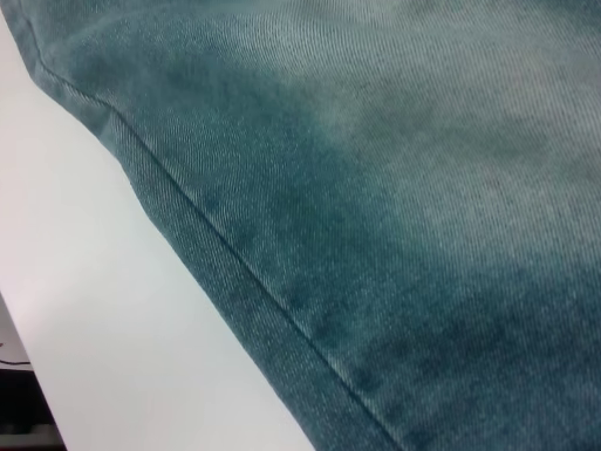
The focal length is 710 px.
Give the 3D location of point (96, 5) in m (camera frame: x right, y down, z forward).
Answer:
(-0.088, -0.095, 0.305)

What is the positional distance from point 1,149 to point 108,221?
3.06 inches

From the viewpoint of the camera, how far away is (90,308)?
280 mm

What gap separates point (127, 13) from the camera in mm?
294

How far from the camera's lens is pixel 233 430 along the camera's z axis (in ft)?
0.782

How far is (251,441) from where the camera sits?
235mm

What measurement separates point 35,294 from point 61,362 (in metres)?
0.032

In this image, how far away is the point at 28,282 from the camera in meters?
0.295

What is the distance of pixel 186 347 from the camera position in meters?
0.255

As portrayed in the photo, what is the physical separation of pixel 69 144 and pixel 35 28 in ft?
0.202

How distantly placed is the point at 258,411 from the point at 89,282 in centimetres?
9.3

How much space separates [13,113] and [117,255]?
0.101m

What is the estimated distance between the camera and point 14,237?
0.306 meters

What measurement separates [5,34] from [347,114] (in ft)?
0.659

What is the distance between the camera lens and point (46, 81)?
314 millimetres

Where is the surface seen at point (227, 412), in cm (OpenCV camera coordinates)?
(-2.5, 6.4, 24.1)

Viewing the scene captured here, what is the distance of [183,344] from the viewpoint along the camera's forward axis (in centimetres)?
25.6

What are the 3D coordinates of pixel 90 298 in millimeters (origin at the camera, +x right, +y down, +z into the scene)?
(-83, 29, 281)
